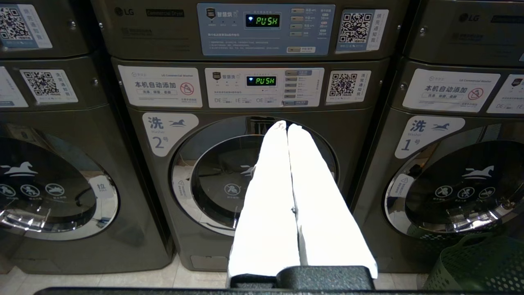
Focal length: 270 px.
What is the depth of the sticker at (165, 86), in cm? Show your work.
Actual size ≈ 18.3 cm
Opposite edges: (124, 85), (200, 88)
Apparent size = √((200 − 124)² + (88 − 85)²) = 76 px
Distance = focal length × actual size / apparent size = 270 × 18.3 / 76 = 65.0 cm
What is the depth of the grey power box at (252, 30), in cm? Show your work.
Actual size ≈ 65.0 cm
Opposite edges: (102, 30), (399, 30)
Apparent size = 399 − 102 = 297 px
Distance = focal length × actual size / apparent size = 270 × 65.0 / 297 = 59.1 cm
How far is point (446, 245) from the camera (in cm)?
106.9
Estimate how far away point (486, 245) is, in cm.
107.9
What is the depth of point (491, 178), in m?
0.868
